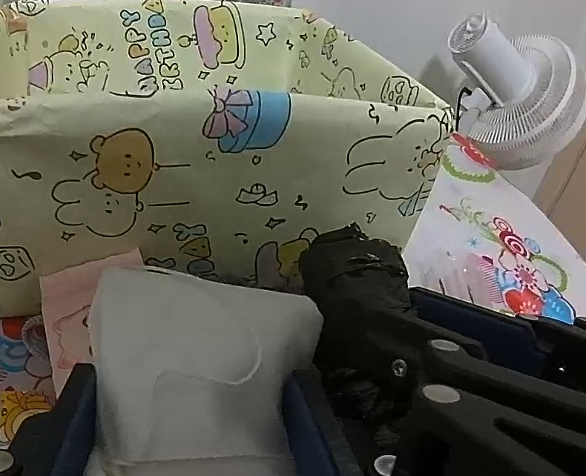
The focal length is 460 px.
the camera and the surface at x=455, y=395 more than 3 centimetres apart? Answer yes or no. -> Yes.
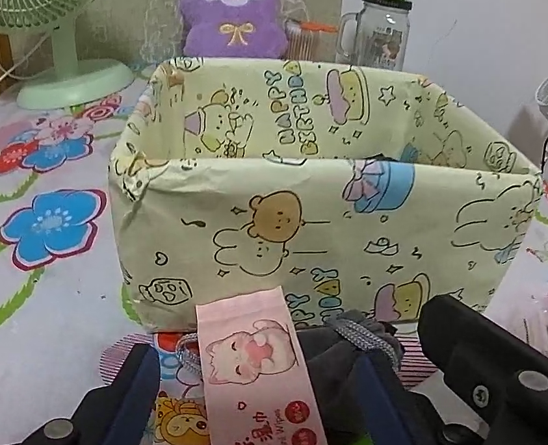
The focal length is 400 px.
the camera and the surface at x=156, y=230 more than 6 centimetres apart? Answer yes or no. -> Yes.
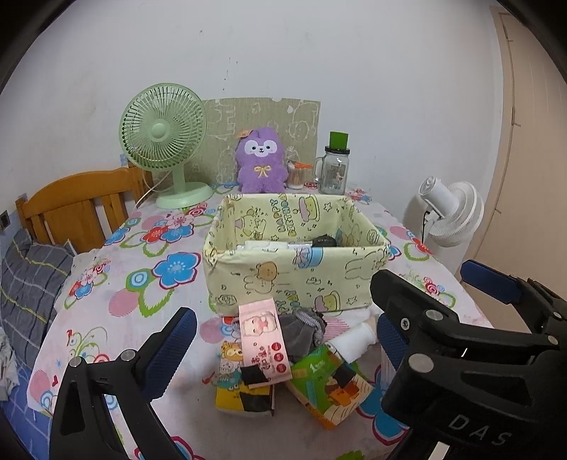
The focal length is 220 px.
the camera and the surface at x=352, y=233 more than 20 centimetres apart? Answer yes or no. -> Yes.
